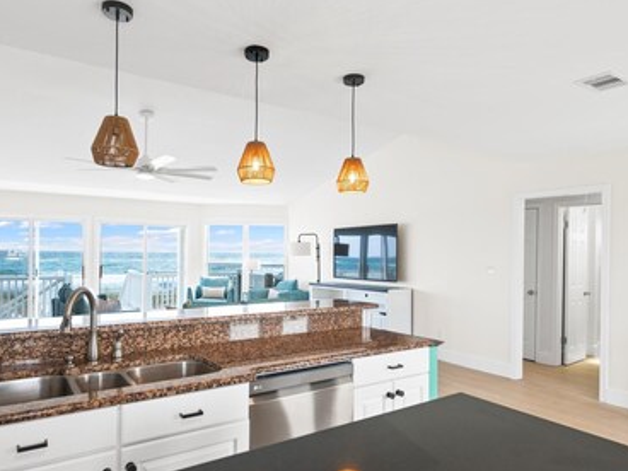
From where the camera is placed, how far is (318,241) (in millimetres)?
7851

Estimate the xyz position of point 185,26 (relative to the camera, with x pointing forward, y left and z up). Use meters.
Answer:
(1.98, 0.57, 0.91)

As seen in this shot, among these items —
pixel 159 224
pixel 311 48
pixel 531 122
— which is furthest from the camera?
pixel 159 224

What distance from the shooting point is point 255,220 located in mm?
8702

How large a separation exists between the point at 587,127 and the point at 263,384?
319cm

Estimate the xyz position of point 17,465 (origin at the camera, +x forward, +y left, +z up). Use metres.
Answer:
(1.29, 0.93, -0.72)

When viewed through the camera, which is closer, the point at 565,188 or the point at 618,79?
the point at 618,79

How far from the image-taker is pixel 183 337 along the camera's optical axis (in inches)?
87.5

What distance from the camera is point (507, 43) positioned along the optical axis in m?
2.22

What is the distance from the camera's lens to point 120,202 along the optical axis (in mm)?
7728

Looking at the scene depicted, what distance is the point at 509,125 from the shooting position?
3591 mm

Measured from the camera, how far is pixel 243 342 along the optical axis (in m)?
2.40

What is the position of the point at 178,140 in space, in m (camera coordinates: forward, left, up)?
(5.21, 1.61, 1.10)

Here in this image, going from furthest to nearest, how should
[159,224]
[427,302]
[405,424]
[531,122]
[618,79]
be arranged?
1. [159,224]
2. [427,302]
3. [531,122]
4. [618,79]
5. [405,424]

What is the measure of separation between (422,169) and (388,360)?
4064 mm

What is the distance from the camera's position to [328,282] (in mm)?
7360

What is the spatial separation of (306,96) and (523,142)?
2.22 meters

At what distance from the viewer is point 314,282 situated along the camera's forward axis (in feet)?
25.1

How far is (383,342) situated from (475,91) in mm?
1622

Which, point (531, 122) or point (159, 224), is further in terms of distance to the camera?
point (159, 224)

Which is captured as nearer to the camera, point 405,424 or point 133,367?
point 405,424

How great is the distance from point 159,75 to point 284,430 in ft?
6.63

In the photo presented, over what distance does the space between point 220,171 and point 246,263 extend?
2747 millimetres
